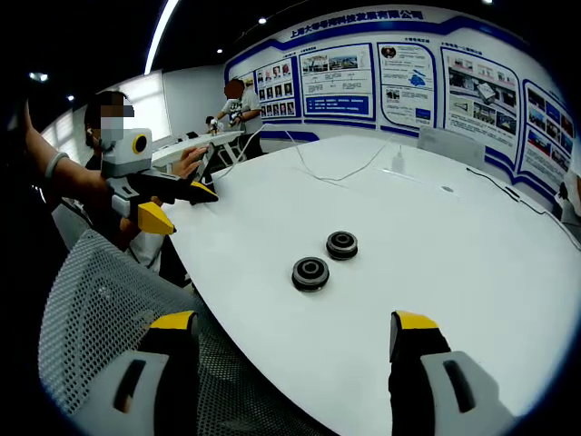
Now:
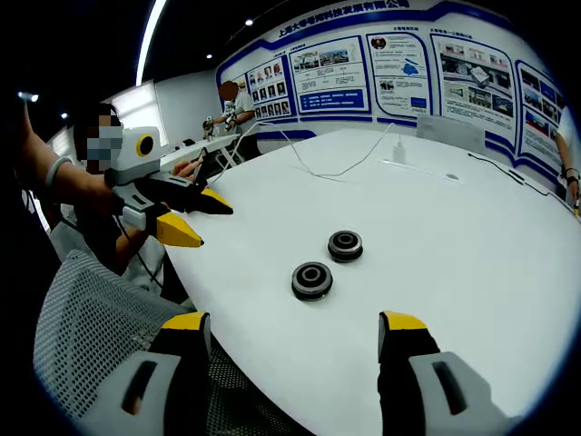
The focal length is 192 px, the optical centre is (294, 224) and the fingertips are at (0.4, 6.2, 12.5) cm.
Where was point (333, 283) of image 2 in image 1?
[330, 278]
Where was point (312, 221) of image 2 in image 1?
[312, 220]
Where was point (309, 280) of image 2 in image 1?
[308, 272]
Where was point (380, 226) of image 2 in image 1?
[376, 230]
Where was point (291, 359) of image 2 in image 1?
[289, 344]
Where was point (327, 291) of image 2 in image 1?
[324, 283]
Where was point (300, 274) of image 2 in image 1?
[301, 267]
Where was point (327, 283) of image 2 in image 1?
[324, 277]
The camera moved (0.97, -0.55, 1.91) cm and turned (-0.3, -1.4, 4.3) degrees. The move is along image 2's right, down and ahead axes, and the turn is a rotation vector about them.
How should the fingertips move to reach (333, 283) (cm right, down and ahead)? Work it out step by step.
Match in image 1: (330, 278)
Lens distortion: small
With the camera's turn undone = (330, 278) rotated by (0.3, 1.4, -4.3) degrees = (339, 274)
Disparity in y = 274 − 283 = -9 px, too small to triangulate
Estimated depth ≈ 20.4 cm
Right of the camera ≈ 4.4 cm
Down from the camera ≈ 6.6 cm
From the fingertips = (right, down, depth) − fingertips = (4.4, 6.6, 20.4) − (0.4, 6.2, 12.5) = (4.0, 0.4, 7.9) cm
If I closed now, would that point be between the fingertips? no
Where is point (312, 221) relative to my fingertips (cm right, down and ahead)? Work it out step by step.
Match in image 1: (312, 220)
Lens distortion: small
With the camera's turn undone = (312, 220) rotated by (0.3, 1.4, -4.3) degrees = (316, 217)
Disparity in x = 316 − 312 = 4 px, too small to triangulate
Estimated depth ≈ 31.0 cm
Right of the camera = (x − centre x) × depth ÷ focal length = (312 − 294) × 31.0 ÷ 192 = 2.9 cm
Down from the camera = (y − centre y) × depth ÷ focal length = (221 − 224) × 31.0 ÷ 192 = -0.5 cm
From the fingertips = (right, down, depth) − fingertips = (2.9, -0.5, 31.0) − (0.4, 6.2, 12.5) = (2.5, -6.7, 18.5) cm
If I closed now, would that point be between the fingertips? no
